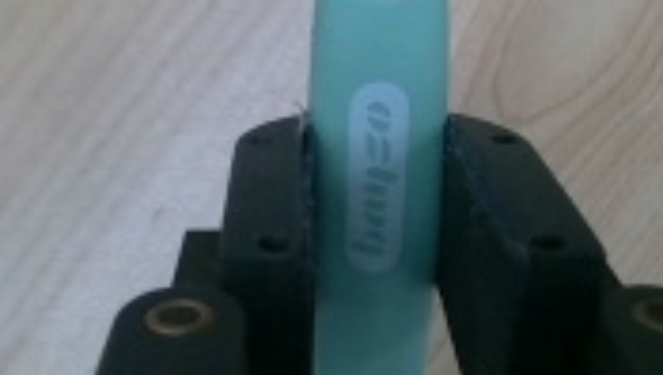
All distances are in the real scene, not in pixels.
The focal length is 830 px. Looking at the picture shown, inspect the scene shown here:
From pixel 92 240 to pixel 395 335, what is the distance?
8.4 centimetres

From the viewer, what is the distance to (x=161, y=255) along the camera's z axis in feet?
0.578

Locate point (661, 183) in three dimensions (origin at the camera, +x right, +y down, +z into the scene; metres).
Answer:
(0.069, -0.001, 0.175)

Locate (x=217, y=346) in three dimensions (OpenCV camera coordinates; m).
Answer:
(-0.010, 0.013, 0.069)

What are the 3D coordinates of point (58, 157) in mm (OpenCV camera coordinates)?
(-60, -7, 178)

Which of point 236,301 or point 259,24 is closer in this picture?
point 236,301

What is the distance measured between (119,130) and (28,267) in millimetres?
35

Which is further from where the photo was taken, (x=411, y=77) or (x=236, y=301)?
(x=411, y=77)

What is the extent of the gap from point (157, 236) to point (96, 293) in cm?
1.8

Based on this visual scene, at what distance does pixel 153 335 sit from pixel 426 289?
0.055 meters

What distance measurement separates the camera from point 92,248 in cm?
17.6

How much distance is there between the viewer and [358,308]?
117mm

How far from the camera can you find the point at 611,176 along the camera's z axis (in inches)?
6.90

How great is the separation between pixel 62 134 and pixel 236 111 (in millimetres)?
39

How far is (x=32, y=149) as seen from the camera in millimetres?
178

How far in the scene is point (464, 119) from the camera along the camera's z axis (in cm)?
11.5

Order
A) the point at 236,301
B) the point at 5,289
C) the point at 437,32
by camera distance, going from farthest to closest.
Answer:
the point at 5,289 → the point at 437,32 → the point at 236,301

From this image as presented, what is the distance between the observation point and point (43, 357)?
176 mm

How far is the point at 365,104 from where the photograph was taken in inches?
3.97

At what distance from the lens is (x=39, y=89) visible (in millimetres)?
178

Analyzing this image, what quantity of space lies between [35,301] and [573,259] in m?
0.132

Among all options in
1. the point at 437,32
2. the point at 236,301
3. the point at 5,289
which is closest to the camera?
the point at 236,301
